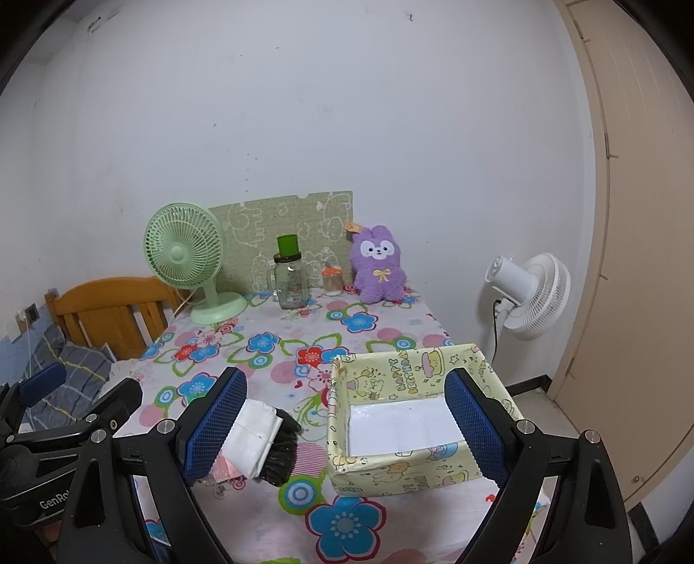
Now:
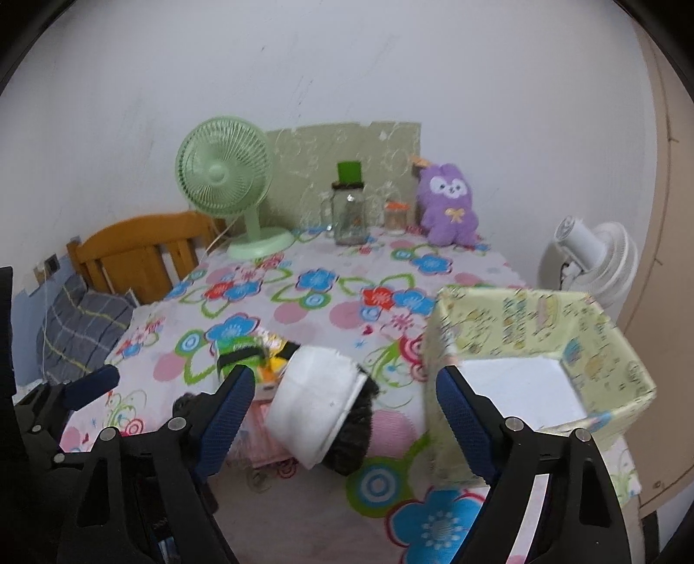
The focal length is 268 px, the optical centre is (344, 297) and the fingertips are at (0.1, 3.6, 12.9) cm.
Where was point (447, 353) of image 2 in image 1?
[330, 404]
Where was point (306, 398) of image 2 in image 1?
[244, 434]
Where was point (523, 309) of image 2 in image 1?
[408, 365]
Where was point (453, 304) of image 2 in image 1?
[345, 367]
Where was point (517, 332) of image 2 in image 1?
[408, 382]
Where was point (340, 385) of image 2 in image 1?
[265, 425]
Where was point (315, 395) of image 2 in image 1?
[250, 432]
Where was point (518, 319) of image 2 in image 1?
[406, 372]
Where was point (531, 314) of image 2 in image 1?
[417, 367]
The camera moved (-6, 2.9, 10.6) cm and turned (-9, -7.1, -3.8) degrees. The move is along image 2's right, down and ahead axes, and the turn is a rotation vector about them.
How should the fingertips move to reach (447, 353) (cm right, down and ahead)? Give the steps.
Same point in image 1: (330, 404)
Lens distortion: too large to triangulate
Depth by eye ~ 17.2 cm
Right of the camera ~ 7.1 cm
Down from the camera ~ 3.8 cm
Offset = (right, down, depth) - fingertips = (7.1, 3.8, 17.2) - (0.1, 3.6, 12.9) = (7.0, 0.2, 4.3) cm
Between the fingers? no
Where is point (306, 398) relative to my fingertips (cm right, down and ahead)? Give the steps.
Same point in image 1: (244, 434)
Lens distortion: too large to triangulate
Depth by eye ~ 19.6 cm
Right of the camera ~ -3.0 cm
Down from the camera ~ 7.8 cm
Offset = (right, down, depth) - fingertips = (-3.0, 7.8, 19.6) - (0.1, 3.6, 12.9) = (-3.1, 4.2, 6.7) cm
Between the fingers? no
